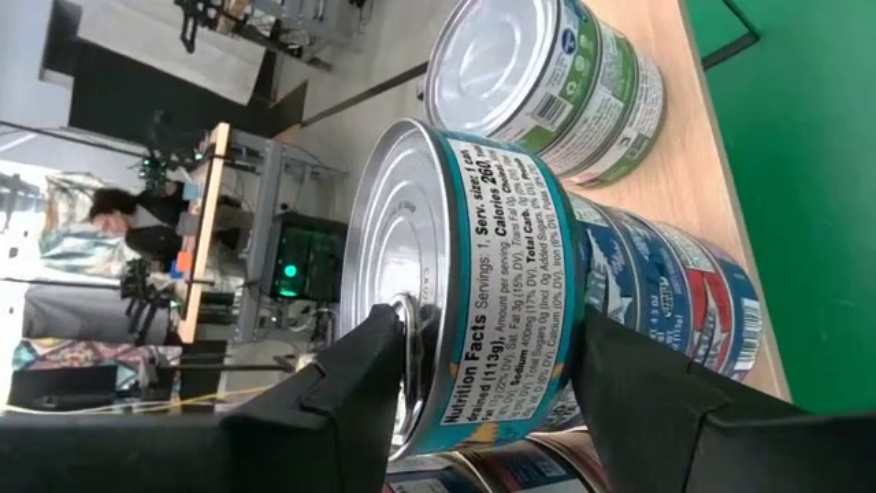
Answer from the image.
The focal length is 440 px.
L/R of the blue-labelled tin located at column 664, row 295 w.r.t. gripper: Right.
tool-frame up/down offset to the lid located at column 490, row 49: 2.9 in up.
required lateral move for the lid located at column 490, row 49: Right.
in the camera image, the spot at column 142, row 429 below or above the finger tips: Below.
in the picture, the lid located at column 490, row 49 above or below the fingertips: Above.
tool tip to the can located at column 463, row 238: 1.3 in.
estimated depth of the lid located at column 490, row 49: 8.1 in.
